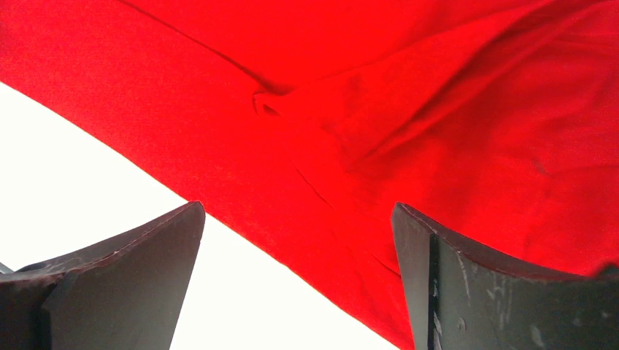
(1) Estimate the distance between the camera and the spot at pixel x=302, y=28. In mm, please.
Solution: 185 millimetres.
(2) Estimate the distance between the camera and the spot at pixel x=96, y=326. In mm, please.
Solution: 76 millimetres.
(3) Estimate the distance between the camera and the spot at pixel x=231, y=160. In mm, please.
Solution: 230 millimetres.
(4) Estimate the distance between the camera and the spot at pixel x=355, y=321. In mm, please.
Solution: 238 millimetres.
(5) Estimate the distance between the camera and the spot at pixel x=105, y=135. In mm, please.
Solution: 269 millimetres.
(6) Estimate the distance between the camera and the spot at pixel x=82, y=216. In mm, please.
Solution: 317 millimetres.
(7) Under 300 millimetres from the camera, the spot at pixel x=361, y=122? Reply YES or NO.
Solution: YES.
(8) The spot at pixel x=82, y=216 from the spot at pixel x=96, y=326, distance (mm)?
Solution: 299 millimetres.
